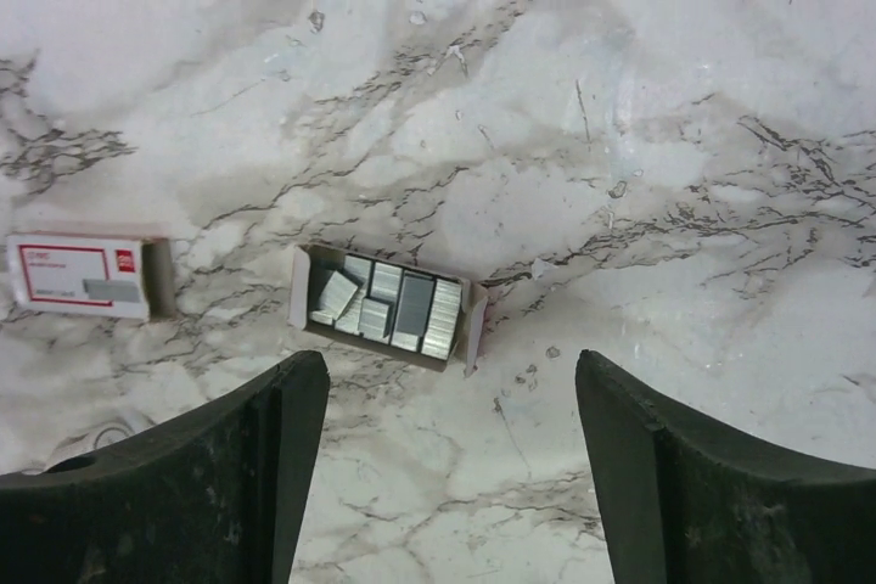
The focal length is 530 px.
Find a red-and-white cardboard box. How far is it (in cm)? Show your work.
Position in the image: (83, 274)
Edges: (9, 272), (173, 280)
Size in pixels = √((173 − 9)² + (280 − 272)²) = 164 px
Real size ≈ 7.3 cm
Depth = focal length × real size ÷ size in pixels = 530 × 7.3 ÷ 164 = 23.6 cm
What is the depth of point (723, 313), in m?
0.21
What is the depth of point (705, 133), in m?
0.20
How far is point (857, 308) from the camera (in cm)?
20.4
